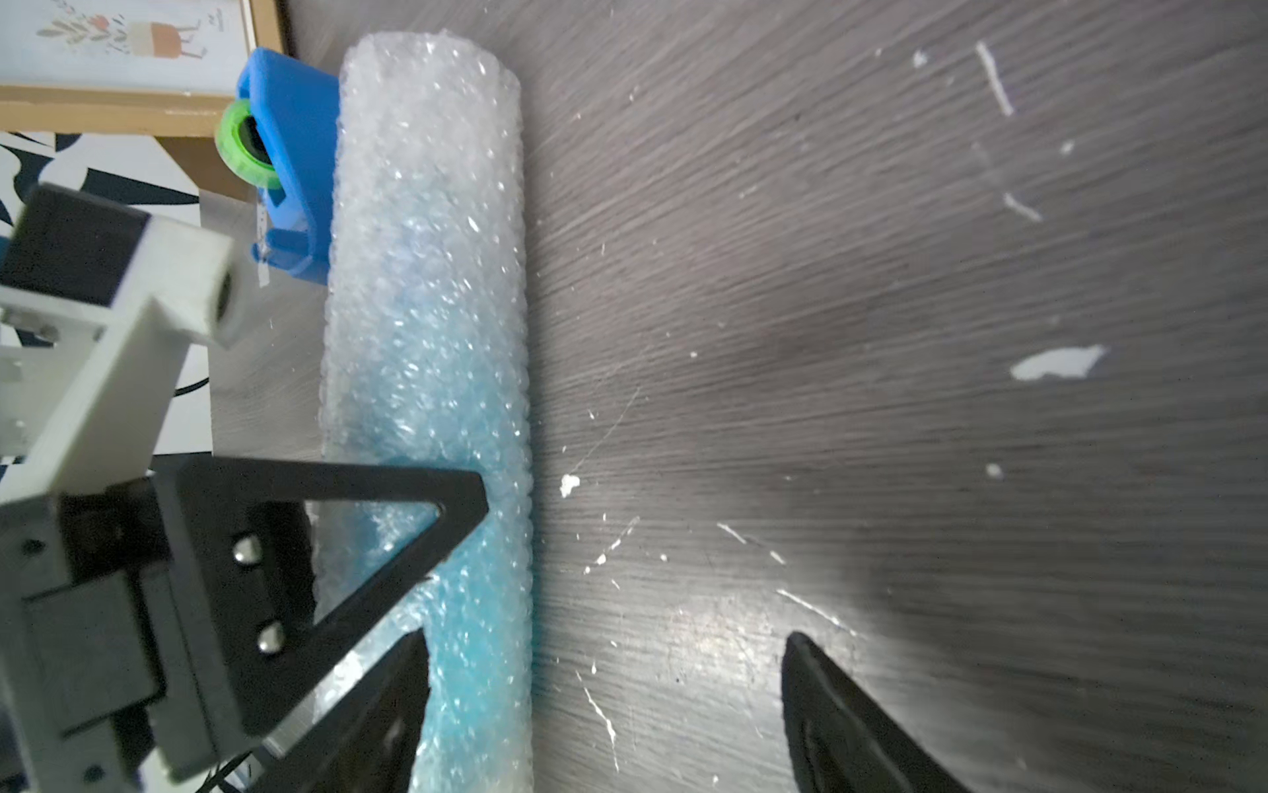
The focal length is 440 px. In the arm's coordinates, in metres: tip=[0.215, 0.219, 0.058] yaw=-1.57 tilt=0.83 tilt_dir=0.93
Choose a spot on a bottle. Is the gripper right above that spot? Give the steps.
Bottle: pixel (473, 619)
Going straight down, the gripper lands at: (725, 583)
Offset right in the picture ≈ -0.075 m
Offset up in the picture ≈ -0.020 m
Picture right, in the arm's axes = (cos(yaw), sin(yaw)) = (cos(-1.57), sin(-1.57)) = (0.001, -1.000)
Picture up, in the arm's axes = (-sin(yaw), cos(yaw)) = (1.000, 0.001)
Move = offset right * picture right + offset up * picture up = -0.075 * (0.001, -1.000) + (-0.020) * (1.000, 0.001) = (-0.020, 0.075) m
Goal = tip + move = (0.215, 0.219) + (-0.020, 0.075) = (0.195, 0.294) m
Distance to move = sqrt((-0.020)^2 + 0.075^2) = 0.078 m
Lined up (within 0.02 m)? 0.078 >= 0.02, so no
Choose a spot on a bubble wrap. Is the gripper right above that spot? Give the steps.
Bubble wrap: pixel (426, 240)
Going straight down, the gripper lands at: (725, 583)
Offset right in the picture ≈ -0.092 m
Offset up in the picture ≈ 0.102 m
Picture right, in the arm's axes = (cos(yaw), sin(yaw)) = (cos(-1.57), sin(-1.57)) = (0.001, -1.000)
Picture up, in the arm's axes = (-sin(yaw), cos(yaw)) = (1.000, 0.001)
Move = offset right * picture right + offset up * picture up = -0.092 * (0.001, -1.000) + 0.102 * (1.000, 0.001) = (0.102, 0.092) m
Goal = tip + move = (0.215, 0.219) + (0.102, 0.092) = (0.317, 0.311) m
Distance to move = sqrt(0.102^2 + 0.092^2) = 0.137 m
Lined up (within 0.02 m)? 0.137 >= 0.02, so no
